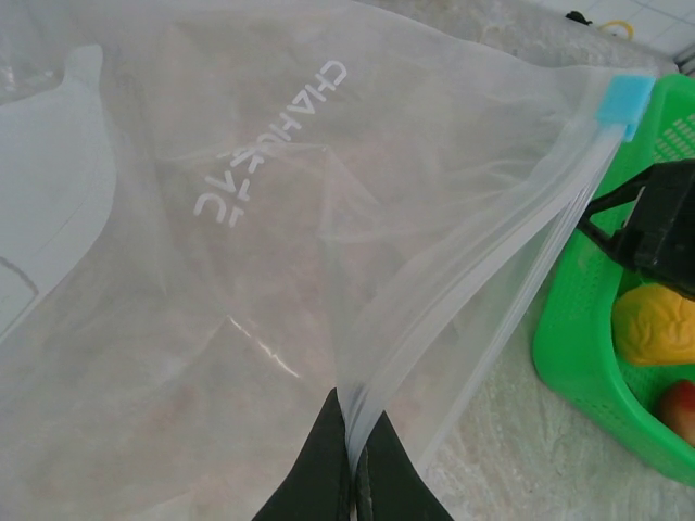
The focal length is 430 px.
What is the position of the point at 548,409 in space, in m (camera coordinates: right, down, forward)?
(0.174, 0.126, 0.362)

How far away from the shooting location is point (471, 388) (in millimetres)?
334

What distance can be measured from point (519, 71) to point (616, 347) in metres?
0.311

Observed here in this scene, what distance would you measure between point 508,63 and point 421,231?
0.256 m

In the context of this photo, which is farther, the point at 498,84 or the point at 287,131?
the point at 498,84

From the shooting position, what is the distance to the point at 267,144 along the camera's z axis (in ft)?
1.067

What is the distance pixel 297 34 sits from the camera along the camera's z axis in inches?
14.43

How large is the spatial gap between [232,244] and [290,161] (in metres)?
0.083

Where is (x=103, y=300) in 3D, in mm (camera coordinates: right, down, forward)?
(-145, 22, 252)

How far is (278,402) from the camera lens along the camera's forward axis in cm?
27.6

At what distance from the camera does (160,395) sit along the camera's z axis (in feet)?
0.821

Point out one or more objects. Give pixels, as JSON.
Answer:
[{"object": "clear zip-top bag", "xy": [272, 217]}, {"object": "zipper", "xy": [489, 261]}]

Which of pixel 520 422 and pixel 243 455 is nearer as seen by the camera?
pixel 243 455

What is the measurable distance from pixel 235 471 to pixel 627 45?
0.729m

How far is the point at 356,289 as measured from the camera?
0.324m

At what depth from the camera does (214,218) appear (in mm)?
293

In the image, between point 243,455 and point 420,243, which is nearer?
point 243,455

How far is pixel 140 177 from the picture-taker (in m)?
0.281
